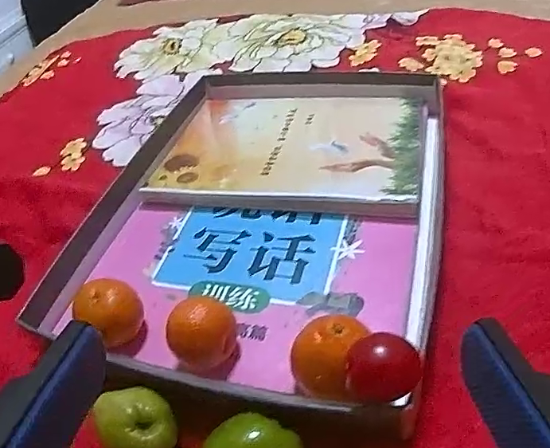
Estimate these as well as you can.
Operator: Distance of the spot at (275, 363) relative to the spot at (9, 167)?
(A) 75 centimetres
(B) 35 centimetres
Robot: (B) 35 centimetres
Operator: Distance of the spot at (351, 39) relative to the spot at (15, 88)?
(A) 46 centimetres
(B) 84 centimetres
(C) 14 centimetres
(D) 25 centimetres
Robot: (A) 46 centimetres
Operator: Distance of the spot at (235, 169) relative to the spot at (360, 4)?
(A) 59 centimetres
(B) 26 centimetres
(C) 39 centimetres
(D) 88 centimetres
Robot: (C) 39 centimetres
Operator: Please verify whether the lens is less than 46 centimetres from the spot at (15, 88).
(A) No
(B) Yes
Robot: (A) No
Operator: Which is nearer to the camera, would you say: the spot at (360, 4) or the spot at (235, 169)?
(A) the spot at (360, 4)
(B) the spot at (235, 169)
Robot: (B) the spot at (235, 169)
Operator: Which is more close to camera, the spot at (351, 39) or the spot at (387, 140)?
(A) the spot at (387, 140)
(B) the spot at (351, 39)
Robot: (A) the spot at (387, 140)
